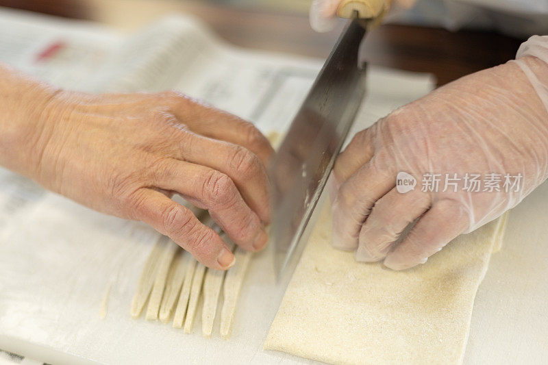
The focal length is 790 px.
[request] So how far away from us is the surface at <355, 309> in this picture?
[reply] 518 millimetres
[request] Does the surface at <484, 237> lie farther from the camera than the surface at <9, 203>? Write 1 for yes and 0 for no.
[reply] 0
[request] Quick one: depth of the large kitchen knife at <316, 140>?
[reply] 508 millimetres
[request] How far does the camera sit from the surface at <340, 216>?
[reply] 537 millimetres
[request] how far apart the surface at <484, 237> and the large kitchen knife at <316, 140>
[reply] 136 millimetres
